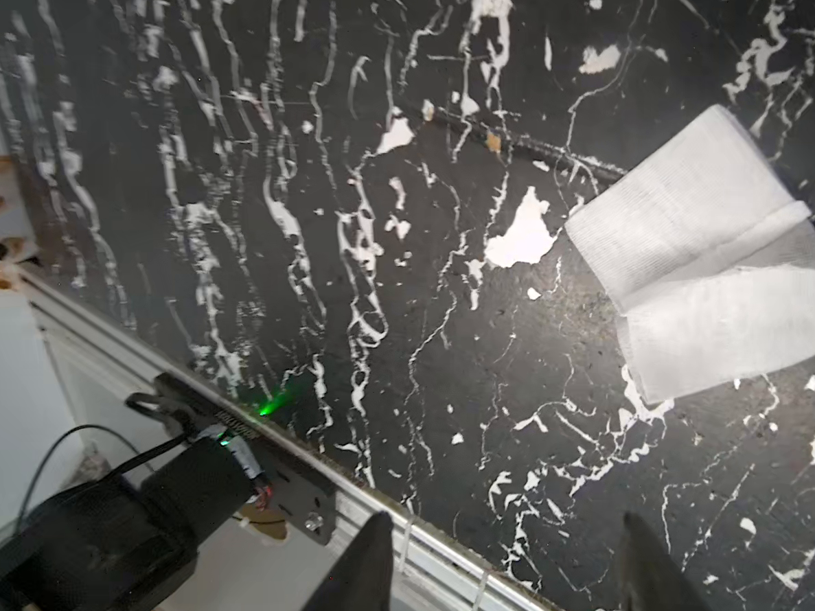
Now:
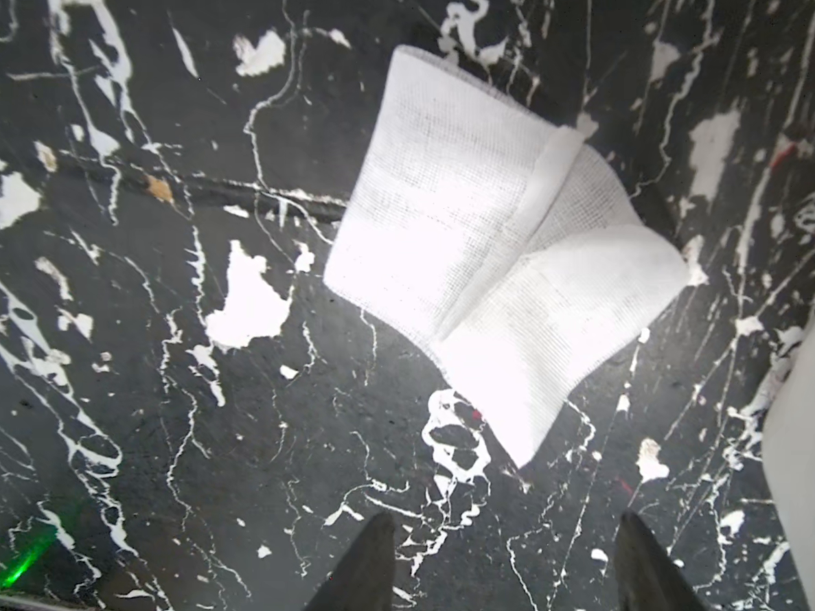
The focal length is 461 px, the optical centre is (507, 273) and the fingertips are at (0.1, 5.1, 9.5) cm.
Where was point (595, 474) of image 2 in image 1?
[767, 443]
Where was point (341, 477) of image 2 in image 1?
[542, 390]
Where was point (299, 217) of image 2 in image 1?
[585, 177]
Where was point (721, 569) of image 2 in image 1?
out of view
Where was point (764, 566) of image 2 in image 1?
out of view
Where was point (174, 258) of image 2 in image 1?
[483, 192]
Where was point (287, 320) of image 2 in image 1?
[547, 253]
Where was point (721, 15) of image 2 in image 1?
out of view
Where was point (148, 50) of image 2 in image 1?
[524, 49]
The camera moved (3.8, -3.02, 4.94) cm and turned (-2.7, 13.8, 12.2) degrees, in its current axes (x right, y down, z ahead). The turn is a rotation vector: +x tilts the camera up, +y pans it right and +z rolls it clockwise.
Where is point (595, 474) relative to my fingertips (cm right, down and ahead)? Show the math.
Match in image 1: (767, 443)
Lens distortion: small
With the camera's turn undone = (767, 443) rotated by (2.7, -13.8, -12.2) degrees = (658, 362)
Shift in y = 362 − 474 = -112 px
Pixels from centre = 362 − 273 = 89 px
Depth = (focal length × move down − pixels from centre × move ahead) ÷ shift = (461 × (-3.02) − 89 × 4.94) ÷ (-112) = (-1392.22 − 439.66) ÷ (-112) = -1831.88 ÷ (-112) = 16.4 cm
Right of the camera ≈ 3.1 cm
Down from the camera ≈ 6.6 cm
Offset = (right, down, depth) − fingertips = (3.1, 6.6, 16.4) − (0.1, 5.1, 9.5) = (3.0, 1.5, 6.9) cm
Would the fingertips close on that exact spot? no
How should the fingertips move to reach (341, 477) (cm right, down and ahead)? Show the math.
Match in image 1: (542, 390)
Lens distortion: small
With the camera's turn undone = (542, 390) rotated by (2.7, -13.8, -12.2) degrees = (453, 370)
Shift in x = 453 − 341 = 112 px
Pixels from centre = 453 − 507 = -54 px
Depth = (focal length × move right − pixels from centre × move ahead) ÷ shift = (461 × 3.8 − (-54) × 4.94) ÷ 112 = (1751.8 − (-266.76)) ÷ 112 = 2018.56 ÷ 112 = 18.0 cm
Right of the camera ≈ -6.5 cm
Down from the camera ≈ 7.4 cm
Offset = (right, down, depth) − fingertips = (-6.5, 7.4, 18.0) − (0.1, 5.1, 9.5) = (-6.6, 2.3, 8.5) cm
Would the fingertips close on that exact spot? no
